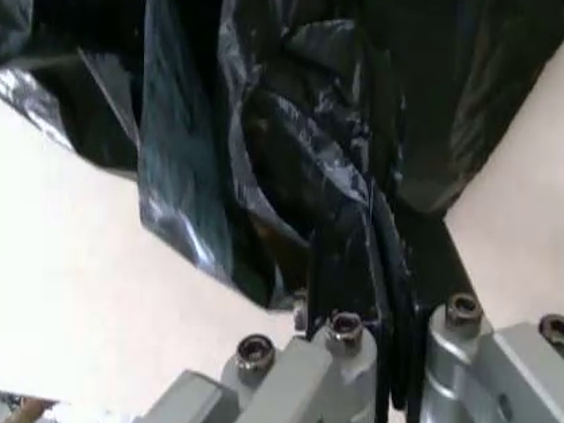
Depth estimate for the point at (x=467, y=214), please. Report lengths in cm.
About 44.5 cm.
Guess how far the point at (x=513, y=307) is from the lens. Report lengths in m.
About 0.526 m.
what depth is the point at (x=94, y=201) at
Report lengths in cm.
About 43.5 cm.
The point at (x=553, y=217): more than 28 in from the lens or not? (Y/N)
N.
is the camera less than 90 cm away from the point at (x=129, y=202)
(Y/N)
Y.
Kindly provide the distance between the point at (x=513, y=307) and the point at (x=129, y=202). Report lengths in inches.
About 18.0 in.
